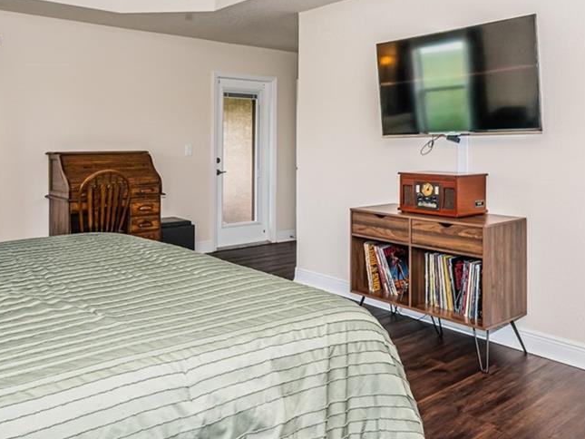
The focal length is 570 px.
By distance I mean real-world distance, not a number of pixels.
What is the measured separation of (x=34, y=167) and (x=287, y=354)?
14.1ft

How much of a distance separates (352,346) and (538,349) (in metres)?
2.24

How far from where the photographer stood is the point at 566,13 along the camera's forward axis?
308 cm

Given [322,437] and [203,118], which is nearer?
[322,437]

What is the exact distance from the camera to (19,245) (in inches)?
104

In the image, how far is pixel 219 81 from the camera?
20.2 feet

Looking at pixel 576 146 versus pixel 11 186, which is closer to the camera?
pixel 576 146

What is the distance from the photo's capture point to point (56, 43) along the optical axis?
16.4ft

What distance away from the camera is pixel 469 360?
330 cm

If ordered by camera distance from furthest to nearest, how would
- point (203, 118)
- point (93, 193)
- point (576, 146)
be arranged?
point (203, 118) → point (93, 193) → point (576, 146)

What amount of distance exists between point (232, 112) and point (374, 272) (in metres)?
3.37

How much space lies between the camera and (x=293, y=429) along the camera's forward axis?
4.71 ft

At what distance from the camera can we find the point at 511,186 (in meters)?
3.47

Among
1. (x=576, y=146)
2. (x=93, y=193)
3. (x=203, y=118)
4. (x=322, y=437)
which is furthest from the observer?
(x=203, y=118)

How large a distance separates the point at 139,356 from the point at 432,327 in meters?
2.89

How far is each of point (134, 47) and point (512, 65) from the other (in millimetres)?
3705

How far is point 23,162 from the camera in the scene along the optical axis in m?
4.94

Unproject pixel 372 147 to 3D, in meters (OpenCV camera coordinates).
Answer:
(0.60, -0.56, 4.30)

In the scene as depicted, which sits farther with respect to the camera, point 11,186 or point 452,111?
point 11,186

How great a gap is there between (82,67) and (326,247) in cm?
277

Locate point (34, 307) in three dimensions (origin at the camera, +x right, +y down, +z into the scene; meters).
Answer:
(-0.73, 0.24, 1.65)

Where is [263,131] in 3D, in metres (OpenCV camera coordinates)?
(-0.34, -1.06, 6.66)

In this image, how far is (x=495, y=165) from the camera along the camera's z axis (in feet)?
11.6
